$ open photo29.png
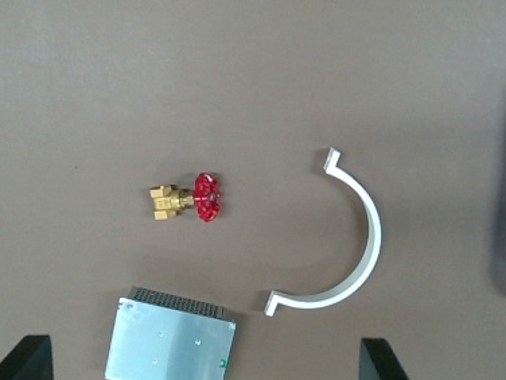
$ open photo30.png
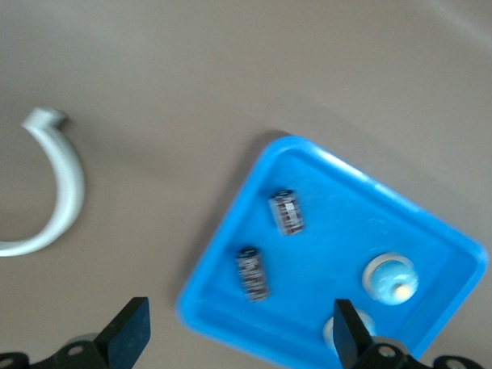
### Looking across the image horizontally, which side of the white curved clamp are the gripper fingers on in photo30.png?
right

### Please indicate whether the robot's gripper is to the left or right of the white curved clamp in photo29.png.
left

